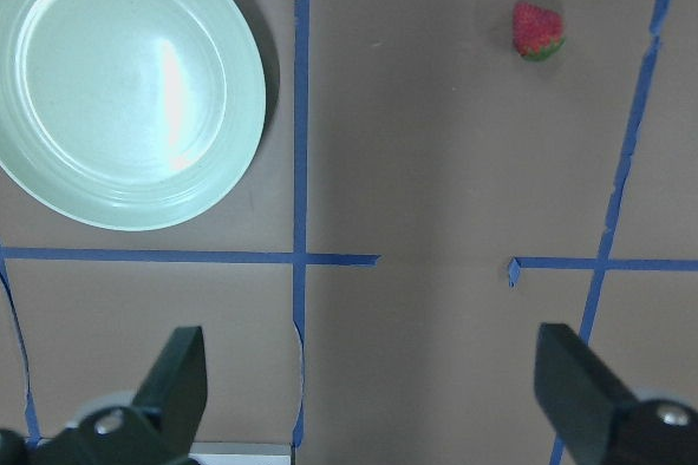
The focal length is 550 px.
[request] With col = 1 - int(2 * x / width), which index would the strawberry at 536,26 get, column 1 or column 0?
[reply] column 0
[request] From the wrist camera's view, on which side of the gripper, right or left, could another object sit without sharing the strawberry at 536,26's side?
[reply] left
